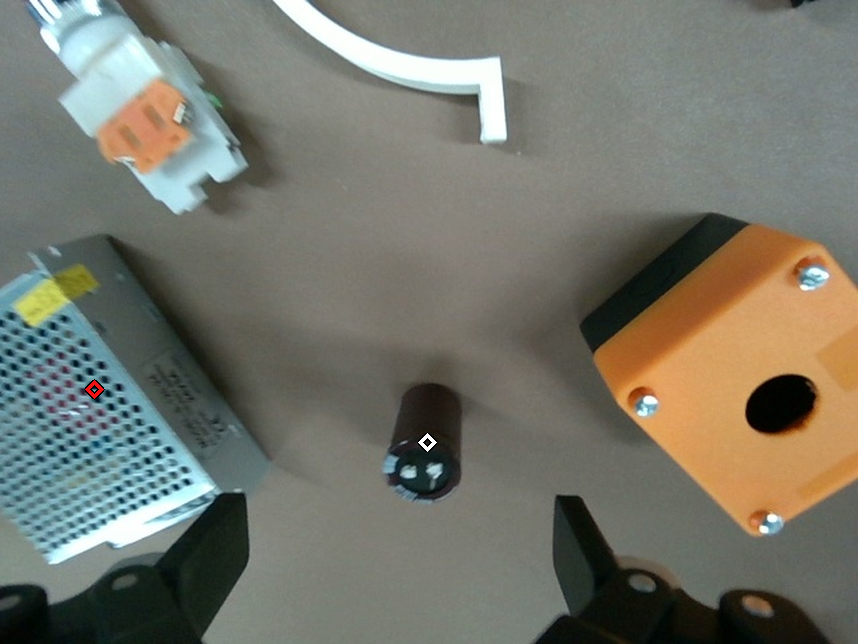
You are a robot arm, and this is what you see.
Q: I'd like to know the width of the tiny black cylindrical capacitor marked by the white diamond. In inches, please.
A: 1.0 in.
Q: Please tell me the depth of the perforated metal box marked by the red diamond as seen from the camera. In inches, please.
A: 7.9 in.
